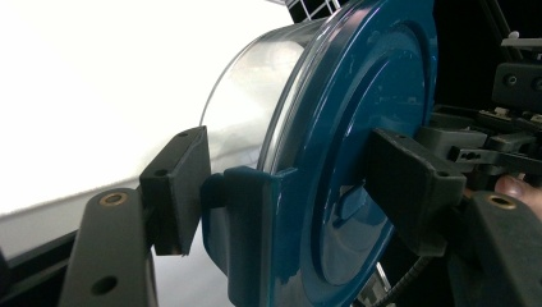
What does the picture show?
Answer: A clear container with a blue lid sits between the dark jaws of a gripper, beside a bright white surface.
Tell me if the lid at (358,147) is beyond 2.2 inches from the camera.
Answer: Yes
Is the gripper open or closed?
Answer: Open, around the container
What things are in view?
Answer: A clear container with a blue lid, black gripper jaws, a white surface, a white wire grid, part of a hand and some dark equipment.
